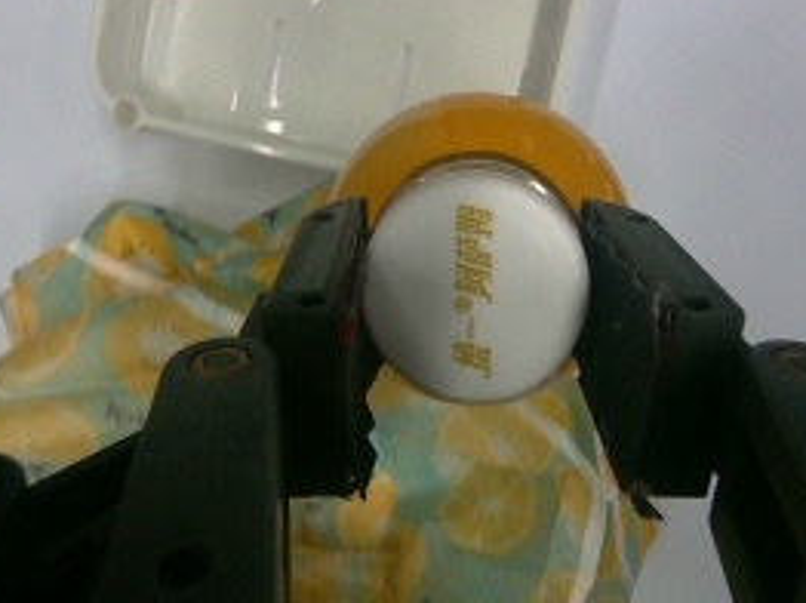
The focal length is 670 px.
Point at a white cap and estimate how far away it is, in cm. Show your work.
Location: (478, 272)
Edges: (475, 164), (475, 401)
Span in the image = 401 - 164 = 237 px
Physical span ≈ 3.3 cm
Depth = focal length · physical span / span in the image = 670 · 3.3 / 237 = 9.3 cm
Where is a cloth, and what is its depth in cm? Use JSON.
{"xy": [496, 518], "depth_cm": 29.5}
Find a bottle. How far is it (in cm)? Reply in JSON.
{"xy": [478, 170], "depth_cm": 9.3}
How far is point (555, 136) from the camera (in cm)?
11.4
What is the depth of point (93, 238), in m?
0.289
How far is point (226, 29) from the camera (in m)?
0.325
